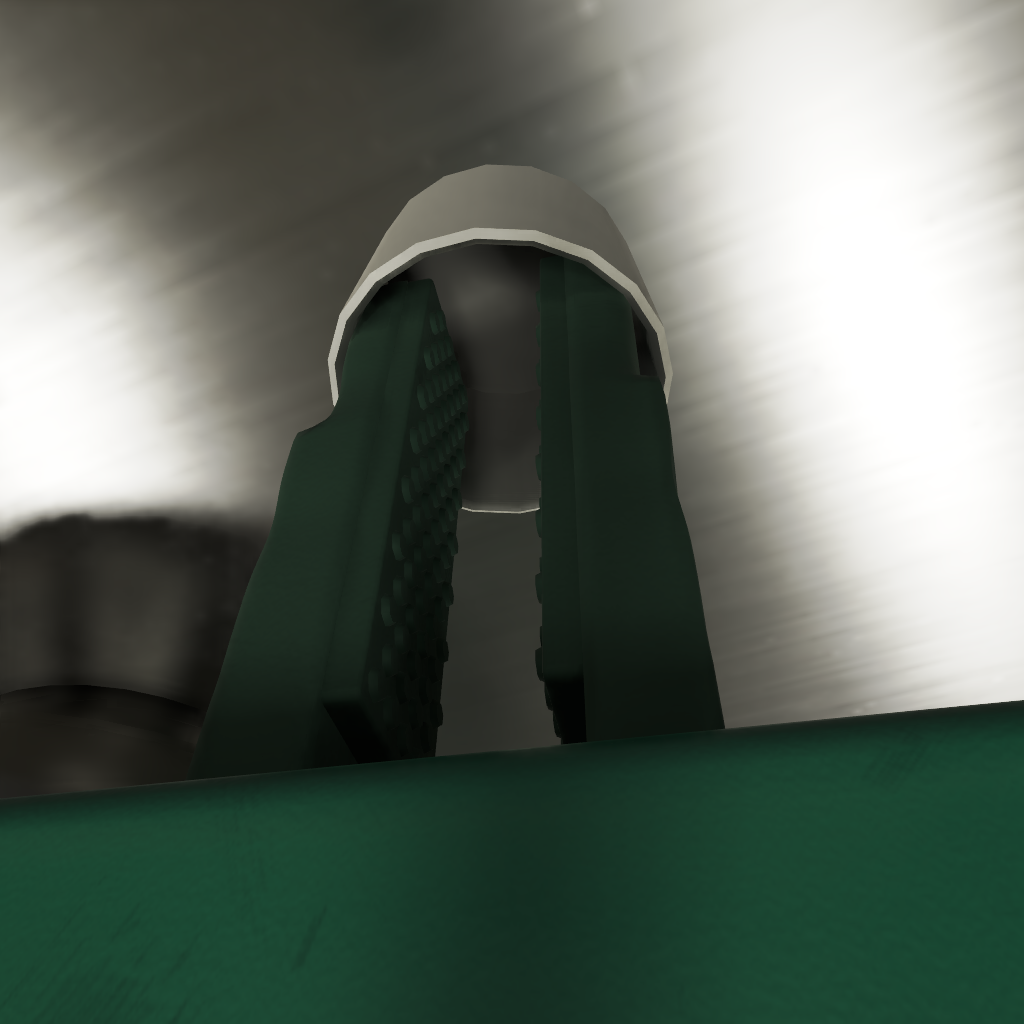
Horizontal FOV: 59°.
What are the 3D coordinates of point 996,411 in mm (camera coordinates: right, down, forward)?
(118, -24, 218)

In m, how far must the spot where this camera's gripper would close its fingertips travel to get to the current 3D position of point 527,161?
0.050

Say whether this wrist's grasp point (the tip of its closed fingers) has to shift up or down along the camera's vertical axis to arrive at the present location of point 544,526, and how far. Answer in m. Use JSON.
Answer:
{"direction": "down", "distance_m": 0.038}

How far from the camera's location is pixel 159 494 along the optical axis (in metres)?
0.241

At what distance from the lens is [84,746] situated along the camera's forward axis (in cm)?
25.6

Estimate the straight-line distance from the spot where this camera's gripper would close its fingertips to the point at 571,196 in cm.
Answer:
2.3

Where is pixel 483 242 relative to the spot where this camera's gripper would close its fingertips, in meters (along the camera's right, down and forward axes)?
(-0.002, 0.005, -0.036)

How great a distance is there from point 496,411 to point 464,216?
0.140 feet

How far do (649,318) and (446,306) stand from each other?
0.129 ft

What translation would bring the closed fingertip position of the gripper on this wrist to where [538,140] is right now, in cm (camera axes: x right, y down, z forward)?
(0.6, -3.6, 3.4)

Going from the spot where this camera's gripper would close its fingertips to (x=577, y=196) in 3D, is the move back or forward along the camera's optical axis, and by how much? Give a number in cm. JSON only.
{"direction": "back", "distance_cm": 1.9}

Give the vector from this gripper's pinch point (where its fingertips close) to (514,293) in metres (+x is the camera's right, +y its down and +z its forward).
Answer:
(0.002, 0.003, -0.004)

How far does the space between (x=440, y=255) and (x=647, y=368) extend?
36 millimetres

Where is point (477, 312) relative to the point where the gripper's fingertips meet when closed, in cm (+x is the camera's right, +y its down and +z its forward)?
(-0.4, 0.6, -0.2)

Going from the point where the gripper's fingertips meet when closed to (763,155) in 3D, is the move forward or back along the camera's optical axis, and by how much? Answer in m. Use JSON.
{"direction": "forward", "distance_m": 0.035}

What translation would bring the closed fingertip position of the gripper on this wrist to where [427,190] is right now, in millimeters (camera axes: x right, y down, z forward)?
(-11, -9, -15)

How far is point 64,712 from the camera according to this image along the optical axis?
0.271 meters

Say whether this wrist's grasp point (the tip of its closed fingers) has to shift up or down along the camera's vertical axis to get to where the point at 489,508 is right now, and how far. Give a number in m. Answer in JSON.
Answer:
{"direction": "down", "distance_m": 0.036}

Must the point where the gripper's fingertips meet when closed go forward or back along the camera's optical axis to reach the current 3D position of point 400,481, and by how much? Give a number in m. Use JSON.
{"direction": "back", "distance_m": 0.048}

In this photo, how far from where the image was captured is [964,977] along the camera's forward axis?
0.038 metres
